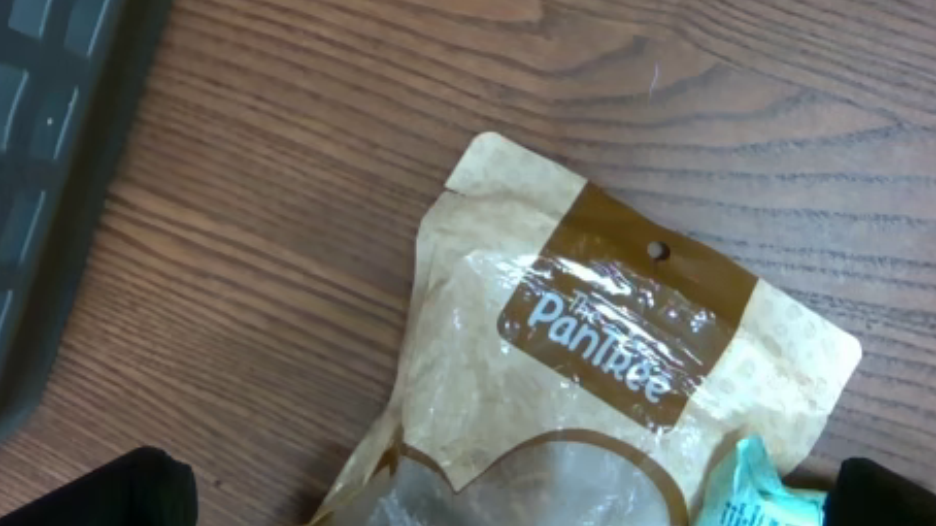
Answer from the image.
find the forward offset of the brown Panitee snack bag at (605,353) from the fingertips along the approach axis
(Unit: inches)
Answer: 4.5
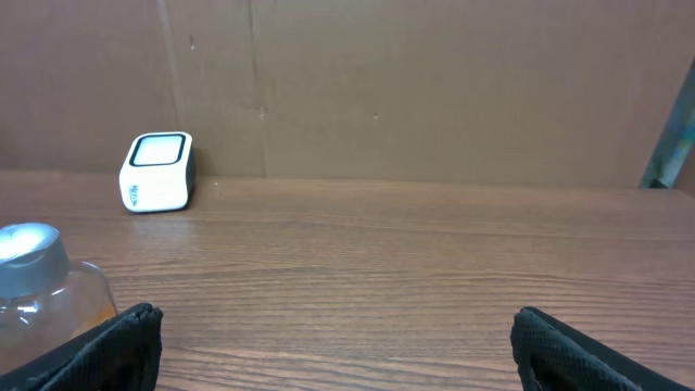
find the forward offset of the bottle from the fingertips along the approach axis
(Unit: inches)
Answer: 2.5
